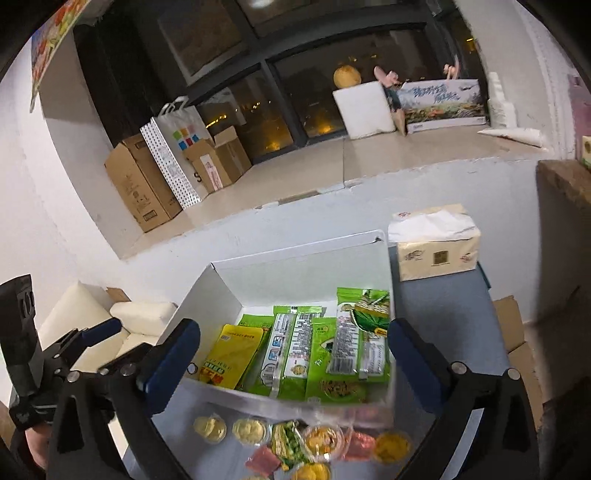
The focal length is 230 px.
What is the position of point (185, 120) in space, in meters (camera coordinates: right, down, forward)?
(-0.442, -0.567, 0.758)

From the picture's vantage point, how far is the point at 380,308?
27.8cm

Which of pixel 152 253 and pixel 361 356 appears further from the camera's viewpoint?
pixel 152 253

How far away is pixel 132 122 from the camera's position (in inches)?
31.84

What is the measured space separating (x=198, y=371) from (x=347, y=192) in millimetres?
403

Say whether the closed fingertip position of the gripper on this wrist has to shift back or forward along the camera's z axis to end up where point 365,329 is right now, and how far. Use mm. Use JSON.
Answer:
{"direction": "forward", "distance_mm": 129}

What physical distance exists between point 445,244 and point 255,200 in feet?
1.318

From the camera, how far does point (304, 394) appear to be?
23.5 cm

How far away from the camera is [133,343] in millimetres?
922

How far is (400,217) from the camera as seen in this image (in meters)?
0.310

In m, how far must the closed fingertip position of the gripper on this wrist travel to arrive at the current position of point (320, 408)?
0.077

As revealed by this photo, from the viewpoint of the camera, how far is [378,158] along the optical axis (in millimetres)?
441

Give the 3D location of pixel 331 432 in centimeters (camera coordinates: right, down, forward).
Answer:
(4.1, 17.9, 17.5)

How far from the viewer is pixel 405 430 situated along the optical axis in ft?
0.535

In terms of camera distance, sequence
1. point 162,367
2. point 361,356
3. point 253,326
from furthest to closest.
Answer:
point 253,326 → point 361,356 → point 162,367

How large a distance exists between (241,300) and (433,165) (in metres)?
0.438

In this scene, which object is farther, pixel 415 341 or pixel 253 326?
pixel 253 326

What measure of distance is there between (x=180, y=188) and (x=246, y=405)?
31.66 inches

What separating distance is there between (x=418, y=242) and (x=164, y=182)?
2.848 ft

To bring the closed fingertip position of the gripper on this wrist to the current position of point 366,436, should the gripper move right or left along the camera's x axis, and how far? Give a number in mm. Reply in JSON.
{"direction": "right", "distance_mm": 72}

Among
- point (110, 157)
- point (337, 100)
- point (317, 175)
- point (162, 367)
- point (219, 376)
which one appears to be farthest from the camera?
point (110, 157)

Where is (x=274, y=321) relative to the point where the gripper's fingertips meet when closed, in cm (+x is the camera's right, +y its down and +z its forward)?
(-2.6, 6.4, 20.4)

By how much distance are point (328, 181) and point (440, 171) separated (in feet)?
0.730

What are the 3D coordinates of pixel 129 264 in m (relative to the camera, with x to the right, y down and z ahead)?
(-0.653, 0.039, 0.748)

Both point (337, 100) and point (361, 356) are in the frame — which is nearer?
point (361, 356)

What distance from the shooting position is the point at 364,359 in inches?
9.06

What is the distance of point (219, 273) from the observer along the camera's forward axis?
1.263 ft
